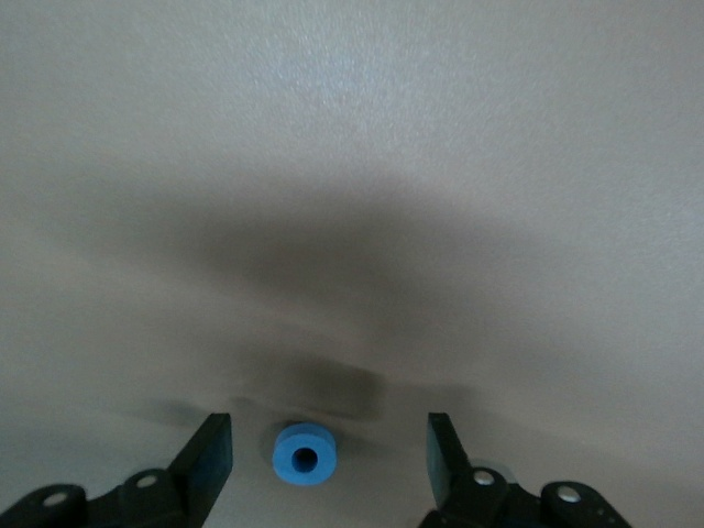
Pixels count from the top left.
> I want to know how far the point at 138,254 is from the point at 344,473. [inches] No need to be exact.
5
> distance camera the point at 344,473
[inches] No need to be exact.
7
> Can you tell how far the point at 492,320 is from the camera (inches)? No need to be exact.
7
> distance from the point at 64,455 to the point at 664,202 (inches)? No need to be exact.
10
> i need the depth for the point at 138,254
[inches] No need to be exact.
6
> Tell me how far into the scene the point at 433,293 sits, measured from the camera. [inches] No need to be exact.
6
